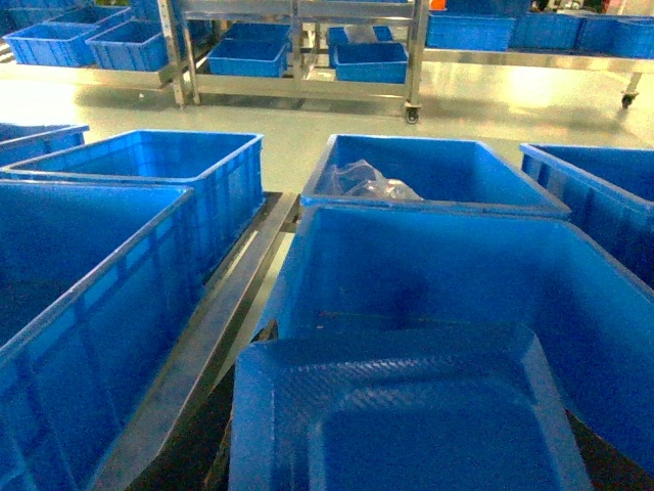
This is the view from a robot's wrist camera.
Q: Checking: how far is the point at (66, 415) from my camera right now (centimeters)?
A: 31.0
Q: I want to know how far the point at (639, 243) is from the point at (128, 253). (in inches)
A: 24.5
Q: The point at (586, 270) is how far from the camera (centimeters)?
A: 43.4
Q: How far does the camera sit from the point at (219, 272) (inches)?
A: 26.6
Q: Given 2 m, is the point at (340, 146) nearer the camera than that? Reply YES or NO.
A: YES
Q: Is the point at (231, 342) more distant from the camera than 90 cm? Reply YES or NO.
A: NO
